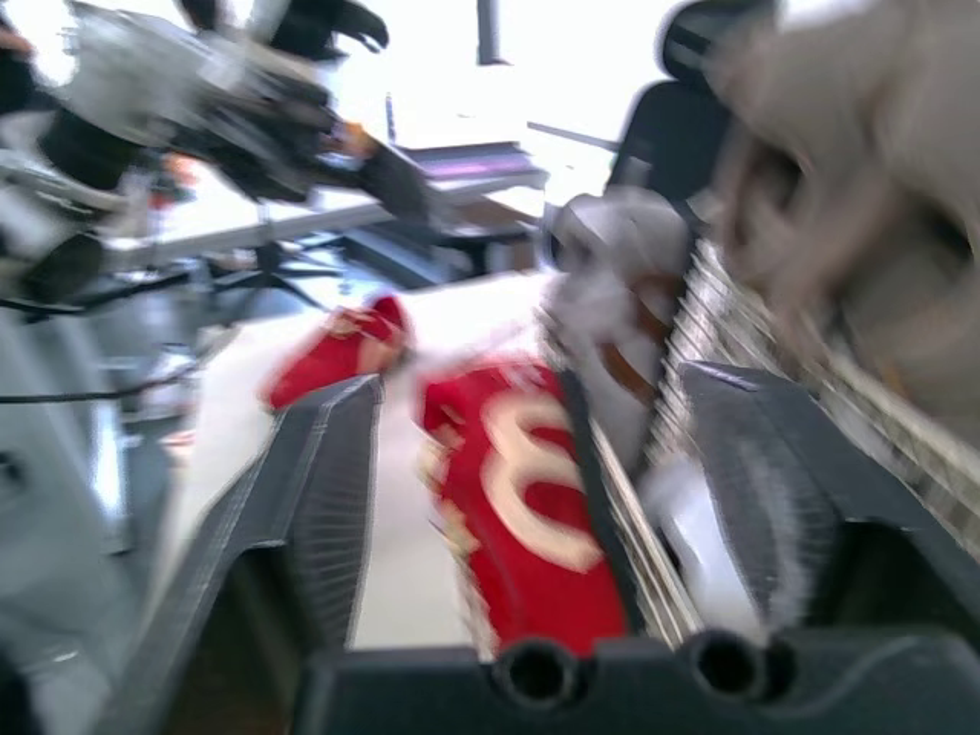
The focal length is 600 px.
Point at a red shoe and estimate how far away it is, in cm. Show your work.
Position in the image: (501, 473)
Edge pixels: (446, 536), (583, 496)
Span in pixels = sqrt((583 - 446)**2 + (536 - 496)**2) = 143 px
True span ~ 5.5 cm
Distance from the camera = focal length * true span / span in pixels = 600 * 5.5 / 143 = 23.1 cm
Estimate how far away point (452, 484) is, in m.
0.229
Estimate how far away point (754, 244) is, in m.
0.237
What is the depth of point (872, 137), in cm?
18.0
